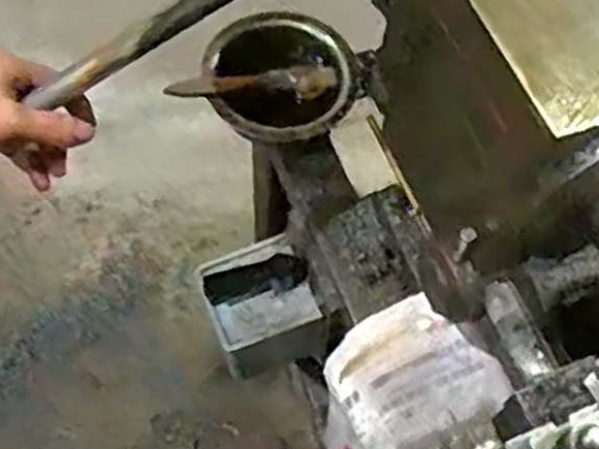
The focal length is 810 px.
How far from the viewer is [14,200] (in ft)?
4.934

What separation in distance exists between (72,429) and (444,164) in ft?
3.054

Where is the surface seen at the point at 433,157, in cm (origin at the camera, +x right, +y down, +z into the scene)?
(10.6, -5.3, 64.6)

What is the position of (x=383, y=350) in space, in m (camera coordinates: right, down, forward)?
(0.068, 0.101, 0.654)

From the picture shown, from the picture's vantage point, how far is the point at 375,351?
0.659 meters

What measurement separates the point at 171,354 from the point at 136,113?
53.1cm

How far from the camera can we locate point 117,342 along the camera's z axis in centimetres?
141.4

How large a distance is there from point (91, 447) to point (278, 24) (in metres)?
0.872

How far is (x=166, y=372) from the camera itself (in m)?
1.394

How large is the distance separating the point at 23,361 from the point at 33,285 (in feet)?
0.482

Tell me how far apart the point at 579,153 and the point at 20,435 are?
45.29 inches

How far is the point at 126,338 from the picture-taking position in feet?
4.653

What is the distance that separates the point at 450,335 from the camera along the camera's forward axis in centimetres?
62.6

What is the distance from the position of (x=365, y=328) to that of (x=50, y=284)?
0.944 meters

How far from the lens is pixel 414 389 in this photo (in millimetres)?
630

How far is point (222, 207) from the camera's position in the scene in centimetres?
159.2

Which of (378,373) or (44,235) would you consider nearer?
(378,373)

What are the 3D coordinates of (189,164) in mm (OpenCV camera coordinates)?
(-217, -118, 1609)

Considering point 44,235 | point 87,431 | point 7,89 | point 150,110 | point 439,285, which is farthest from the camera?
point 150,110

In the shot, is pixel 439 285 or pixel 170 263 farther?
pixel 170 263

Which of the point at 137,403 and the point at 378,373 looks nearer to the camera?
the point at 378,373

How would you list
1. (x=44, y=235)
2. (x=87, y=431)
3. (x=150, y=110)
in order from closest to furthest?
1. (x=87, y=431)
2. (x=44, y=235)
3. (x=150, y=110)

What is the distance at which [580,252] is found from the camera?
1.893 ft
